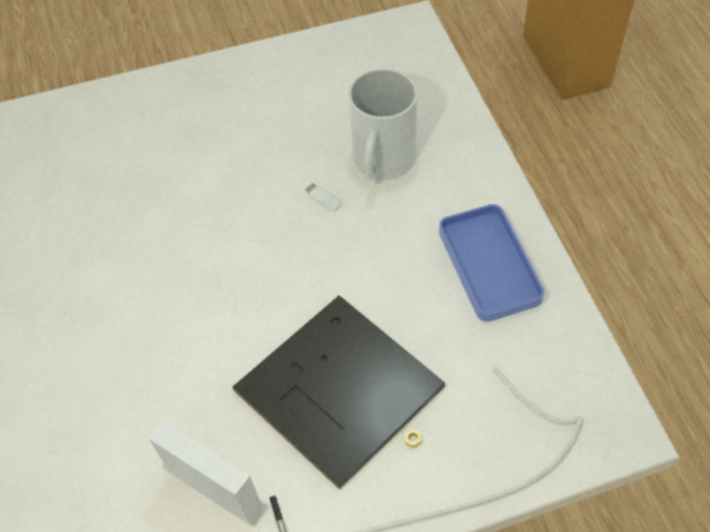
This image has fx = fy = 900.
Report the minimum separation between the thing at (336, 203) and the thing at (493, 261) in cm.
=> About 12.3 cm.
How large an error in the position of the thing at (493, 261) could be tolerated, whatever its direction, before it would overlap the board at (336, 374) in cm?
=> About 9.0 cm.
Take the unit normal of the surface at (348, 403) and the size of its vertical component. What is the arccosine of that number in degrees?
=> About 0 deg.
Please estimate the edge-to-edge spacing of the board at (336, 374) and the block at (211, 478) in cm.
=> About 6.5 cm.
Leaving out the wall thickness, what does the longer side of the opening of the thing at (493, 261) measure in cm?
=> About 13.8 cm.
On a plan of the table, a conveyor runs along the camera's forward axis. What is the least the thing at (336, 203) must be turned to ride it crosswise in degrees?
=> About 41 deg.
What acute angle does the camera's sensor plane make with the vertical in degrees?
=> About 56 deg.
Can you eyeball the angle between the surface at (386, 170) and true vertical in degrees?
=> About 1 deg.
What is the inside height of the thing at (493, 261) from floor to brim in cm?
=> About 1.3 cm.
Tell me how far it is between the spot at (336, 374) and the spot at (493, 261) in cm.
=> About 23.4 cm.
